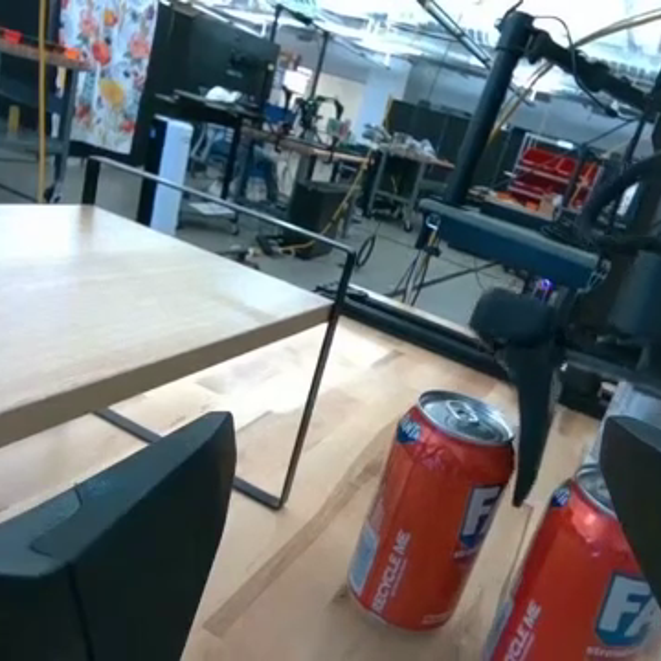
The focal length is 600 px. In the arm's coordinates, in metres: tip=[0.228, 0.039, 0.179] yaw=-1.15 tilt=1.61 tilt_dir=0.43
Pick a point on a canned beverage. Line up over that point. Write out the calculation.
Canned beverage: pixel (448, 459)
Spot straight below the gripper: (348, 637)
Offset right in the picture ≈ 0.056 m
Offset up in the picture ≈ 0.161 m
Picture right, in the arm's axes = (cos(yaw), sin(yaw)) = (cos(-1.15), sin(-1.15)) = (0.408, -0.913)
Picture up, in the arm's axes = (-sin(yaw), cos(yaw)) = (0.913, 0.408)
Move = offset right * picture right + offset up * picture up = 0.056 * (0.408, -0.913) + 0.161 * (0.913, 0.408) = (0.170, 0.015) m
Target = tip + move = (0.228, 0.039) + (0.170, 0.015) = (0.398, 0.054) m
Length of the move = sqrt(0.170^2 + 0.015^2) = 0.171 m
Lined up to begin with (within 0.02 m)? 0.171 >= 0.02, so no
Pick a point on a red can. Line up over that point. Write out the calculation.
Red can: pixel (579, 612)
Spot straight below the gripper: (348, 637)
Offset right in the picture ≈ 0.129 m
Offset up in the picture ≈ 0.123 m
Picture right, in the arm's axes = (cos(yaw), sin(yaw)) = (cos(-1.15), sin(-1.15)) = (0.408, -0.913)
Picture up, in the arm's axes = (-sin(yaw), cos(yaw)) = (0.913, 0.408)
Move = offset right * picture right + offset up * picture up = 0.129 * (0.408, -0.913) + 0.123 * (0.913, 0.408) = (0.165, -0.068) m
Target = tip + move = (0.228, 0.039) + (0.165, -0.068) = (0.393, -0.029) m
Length of the move = sqrt(0.165^2 + (-0.068)^2) = 0.178 m
Lined up to begin with (within 0.02 m)? 0.178 >= 0.02, so no
